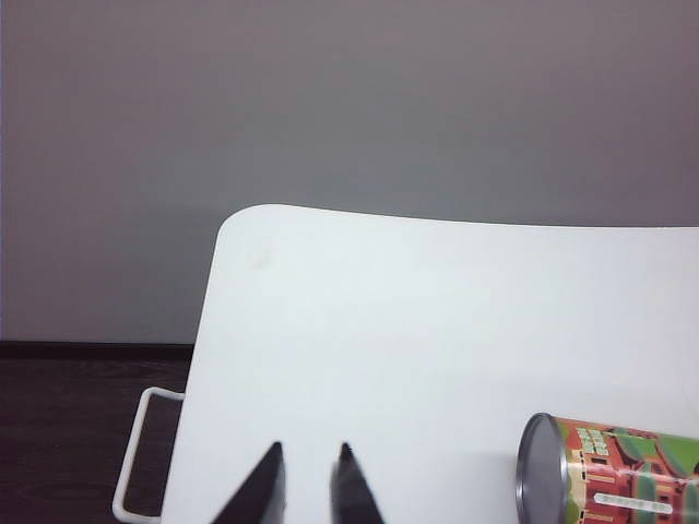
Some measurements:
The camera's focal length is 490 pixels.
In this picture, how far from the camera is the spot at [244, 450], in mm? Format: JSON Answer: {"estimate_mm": 284}
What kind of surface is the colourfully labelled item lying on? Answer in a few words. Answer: A smooth white tabletop
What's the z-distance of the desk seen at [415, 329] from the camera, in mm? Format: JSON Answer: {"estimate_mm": 366}
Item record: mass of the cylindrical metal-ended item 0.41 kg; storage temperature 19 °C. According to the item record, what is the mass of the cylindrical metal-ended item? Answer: 0.41 kg
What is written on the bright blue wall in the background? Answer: The wall is plain grey, not bright blue, and no writing is visible on it.
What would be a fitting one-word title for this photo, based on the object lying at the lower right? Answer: Can
